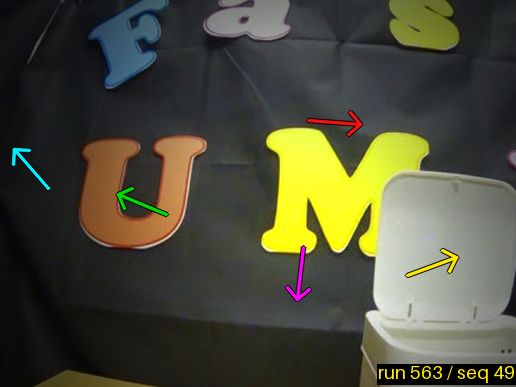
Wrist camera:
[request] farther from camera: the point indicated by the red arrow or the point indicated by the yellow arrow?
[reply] the point indicated by the red arrow
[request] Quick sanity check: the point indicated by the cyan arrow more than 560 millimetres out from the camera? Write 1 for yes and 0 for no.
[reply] 1
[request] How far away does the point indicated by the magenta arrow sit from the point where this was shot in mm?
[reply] 721 millimetres
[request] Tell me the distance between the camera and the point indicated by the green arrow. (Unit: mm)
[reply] 804 millimetres
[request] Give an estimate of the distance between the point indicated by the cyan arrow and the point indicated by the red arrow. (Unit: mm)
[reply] 825 millimetres
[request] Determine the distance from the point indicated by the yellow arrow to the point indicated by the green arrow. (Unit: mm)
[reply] 666 millimetres
